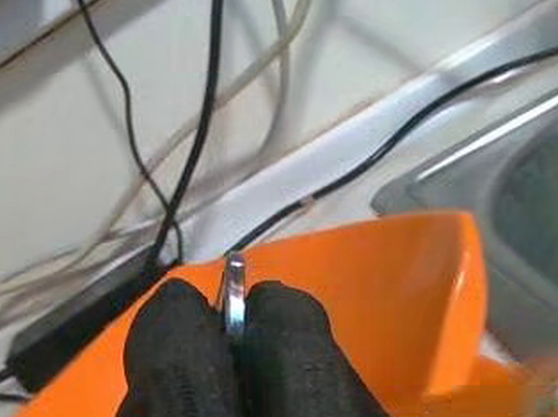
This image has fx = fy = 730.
Tell me the distance between the thin metal utensil @ <233, 291> and the point at <555, 119>. (in mm)
386mm
What depth would a depth sensor at the camera report for the thin metal utensil @ <233, 291> (mm)?
96mm
distance camera the point at <226, 391>
(in mm)
70mm
what is distance of the point at <555, 119> to the camera
(in mm)
442mm
The point at <226, 391> and the point at <249, 43>: distance (mm)?
462mm
Checking: how far is the point at <244, 203> from my camera right now (mm)?
537mm
